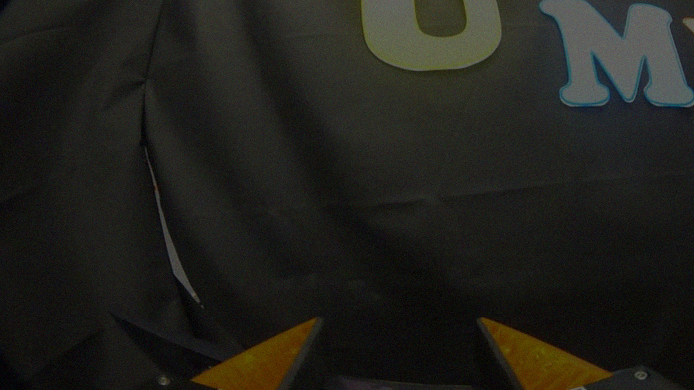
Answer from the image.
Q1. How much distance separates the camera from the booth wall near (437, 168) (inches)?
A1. Around 22.3 in

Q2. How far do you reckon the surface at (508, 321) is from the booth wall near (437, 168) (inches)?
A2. Around 17.1 in

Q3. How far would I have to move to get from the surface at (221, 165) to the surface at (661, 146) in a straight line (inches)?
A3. Around 36.5 in

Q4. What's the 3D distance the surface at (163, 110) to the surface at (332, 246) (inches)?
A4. Around 19.2 in

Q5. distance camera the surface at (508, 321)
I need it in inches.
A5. Around 23.2 in

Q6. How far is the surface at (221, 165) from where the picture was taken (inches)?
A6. Around 23.1 in

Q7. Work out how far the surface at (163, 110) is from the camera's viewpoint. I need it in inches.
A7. Around 22.0 in

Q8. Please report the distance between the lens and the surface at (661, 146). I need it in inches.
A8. Around 16.0 in

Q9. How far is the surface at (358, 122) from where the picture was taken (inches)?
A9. Around 22.4 in

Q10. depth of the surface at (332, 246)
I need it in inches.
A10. Around 24.4 in

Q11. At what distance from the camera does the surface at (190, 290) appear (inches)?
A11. Around 24.9 in

